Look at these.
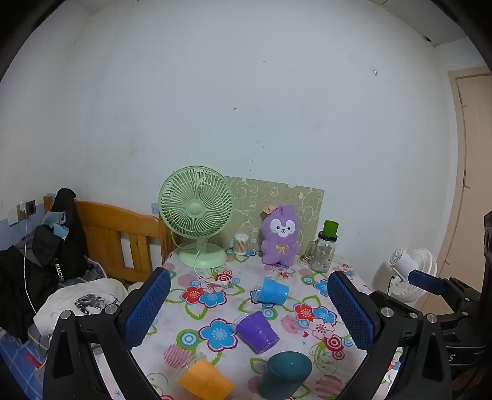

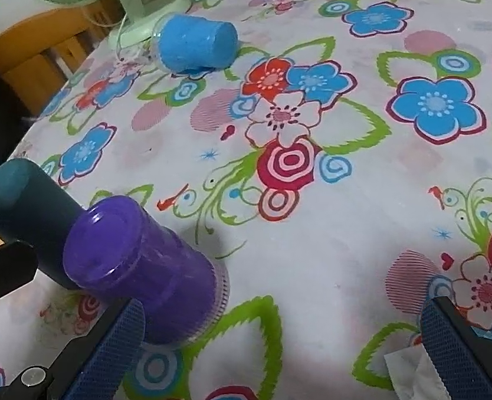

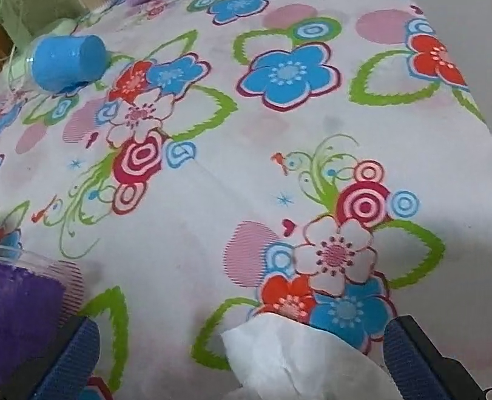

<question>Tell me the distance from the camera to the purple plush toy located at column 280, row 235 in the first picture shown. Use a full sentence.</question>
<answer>The purple plush toy located at column 280, row 235 in the first picture shown sits about 64.9cm away.</answer>
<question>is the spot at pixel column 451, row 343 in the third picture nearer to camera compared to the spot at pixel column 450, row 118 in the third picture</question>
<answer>yes</answer>
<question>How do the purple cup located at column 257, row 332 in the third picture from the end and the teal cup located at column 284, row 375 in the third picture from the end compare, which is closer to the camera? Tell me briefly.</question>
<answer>The teal cup is the nearer one.</answer>
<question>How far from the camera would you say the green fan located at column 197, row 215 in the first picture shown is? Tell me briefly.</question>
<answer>Approximately 49.7cm.</answer>
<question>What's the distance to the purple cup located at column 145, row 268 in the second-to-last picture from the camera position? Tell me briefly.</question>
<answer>Maybe 16.6cm.</answer>
